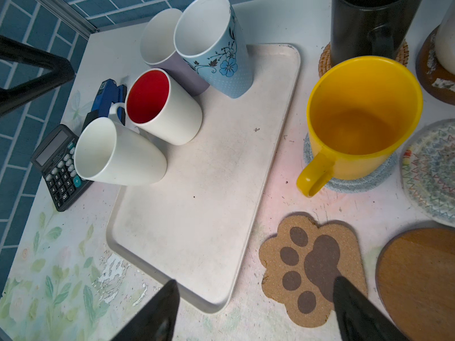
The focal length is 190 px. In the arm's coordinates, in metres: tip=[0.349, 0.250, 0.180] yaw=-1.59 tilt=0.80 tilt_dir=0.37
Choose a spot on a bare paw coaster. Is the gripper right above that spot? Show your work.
Bare paw coaster: pixel (309, 255)
Where the gripper would land: (298, 254)
Offset right in the picture ≈ 0.013 m
Offset up in the picture ≈ -0.001 m
Picture right, in the arm's axes = (cos(yaw), sin(yaw)) = (cos(-1.59), sin(-1.59)) = (-0.019, -1.000)
Picture up, in the arm's axes = (-sin(yaw), cos(yaw)) = (1.000, -0.019)
Move = offset right · picture right + offset up · picture up = 0.013 · (-0.019, -1.000) + (-0.001) · (1.000, -0.019) = (-0.001, -0.013) m
New position = tip + move = (0.349, 0.250) + (-0.001, -0.013) = (0.348, 0.237) m
Length of the move = √((-0.001)² + (-0.013)²) = 0.013 m
Lined up (within 0.02 m)? 0.013 < 0.02, so yes
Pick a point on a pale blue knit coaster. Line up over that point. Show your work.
Pale blue knit coaster: pixel (360, 185)
Where the gripper would land: (298, 254)
Offset right in the picture ≈ 0.078 m
Offset up in the picture ≈ 0.076 m
Picture right, in the arm's axes = (cos(yaw), sin(yaw)) = (cos(-1.59), sin(-1.59)) = (-0.019, -1.000)
Picture up, in the arm's axes = (-sin(yaw), cos(yaw)) = (1.000, -0.019)
Move = offset right · picture right + offset up · picture up = 0.078 · (-0.019, -1.000) + 0.076 · (1.000, -0.019) = (0.075, -0.079) m
New position = tip + move = (0.349, 0.250) + (0.075, -0.079) = (0.424, 0.171) m
Length of the move = √(0.075² + (-0.079)²) = 0.109 m
Already lined up (within 0.02 m)? 0.109 ≥ 0.02, so no
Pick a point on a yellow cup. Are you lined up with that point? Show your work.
Yellow cup: pixel (383, 109)
Where the gripper would land: (298, 254)
Offset right in the picture ≈ 0.097 m
Offset up in the picture ≈ 0.134 m
Picture right, in the arm's axes = (cos(yaw), sin(yaw)) = (cos(-1.59), sin(-1.59)) = (-0.019, -1.000)
Picture up, in the arm's axes = (-sin(yaw), cos(yaw)) = (1.000, -0.019)
Move = offset right · picture right + offset up · picture up = 0.097 · (-0.019, -1.000) + 0.134 · (1.000, -0.019) = (0.132, -0.100) m
New position = tip + move = (0.349, 0.250) + (0.132, -0.100) = (0.481, 0.150) m
Length of the move = √(0.132² + (-0.100)²) = 0.166 m
Lined up (within 0.02 m)? 0.166 ≥ 0.02, so no
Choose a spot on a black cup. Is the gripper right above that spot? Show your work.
Black cup: pixel (369, 24)
Where the gripper would land: (298, 254)
Offset right in the picture ≈ 0.088 m
Offset up in the picture ≈ 0.198 m
Picture right, in the arm's axes = (cos(yaw), sin(yaw)) = (cos(-1.59), sin(-1.59)) = (-0.019, -1.000)
Picture up, in the arm's axes = (-sin(yaw), cos(yaw)) = (1.000, -0.019)
Move = offset right · picture right + offset up · picture up = 0.088 · (-0.019, -1.000) + 0.198 · (1.000, -0.019) = (0.196, -0.092) m
New position = tip + move = (0.349, 0.250) + (0.196, -0.092) = (0.545, 0.158) m
Length of the move = √(0.196² + (-0.092)²) = 0.217 m
Lined up (within 0.02 m)? 0.217 ≥ 0.02, so no
